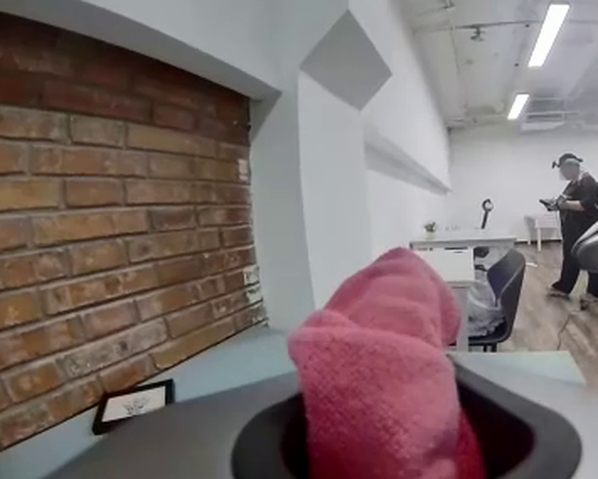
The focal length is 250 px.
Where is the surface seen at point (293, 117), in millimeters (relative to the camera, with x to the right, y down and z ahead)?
(-26, -324, 659)

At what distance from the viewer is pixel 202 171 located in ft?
2.13

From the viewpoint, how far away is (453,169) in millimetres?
4022

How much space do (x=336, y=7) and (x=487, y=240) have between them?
199.9 centimetres

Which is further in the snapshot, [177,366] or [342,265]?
[342,265]

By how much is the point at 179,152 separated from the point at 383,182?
55.36 inches

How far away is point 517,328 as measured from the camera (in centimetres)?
142.0

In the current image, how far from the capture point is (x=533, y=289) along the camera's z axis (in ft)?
6.55

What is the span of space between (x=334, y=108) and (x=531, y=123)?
4855 millimetres

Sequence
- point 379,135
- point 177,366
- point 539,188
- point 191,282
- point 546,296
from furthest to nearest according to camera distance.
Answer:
1. point 539,188
2. point 546,296
3. point 379,135
4. point 191,282
5. point 177,366

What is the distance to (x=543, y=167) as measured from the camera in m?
3.02

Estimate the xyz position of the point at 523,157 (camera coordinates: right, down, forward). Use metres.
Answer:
(3.893, -1.527, 3.238)

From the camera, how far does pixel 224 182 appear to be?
0.70m

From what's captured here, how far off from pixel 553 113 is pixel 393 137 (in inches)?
173.77

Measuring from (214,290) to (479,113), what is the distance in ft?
16.59

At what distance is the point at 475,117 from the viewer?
357.3 centimetres

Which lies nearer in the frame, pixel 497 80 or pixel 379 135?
pixel 379 135

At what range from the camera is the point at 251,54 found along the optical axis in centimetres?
57.1

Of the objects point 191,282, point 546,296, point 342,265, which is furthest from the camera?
point 546,296

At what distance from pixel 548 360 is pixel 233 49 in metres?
0.92

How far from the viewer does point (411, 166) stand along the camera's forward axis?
6.678 feet

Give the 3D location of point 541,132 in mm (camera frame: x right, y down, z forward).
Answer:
(4209, -2024, 2973)
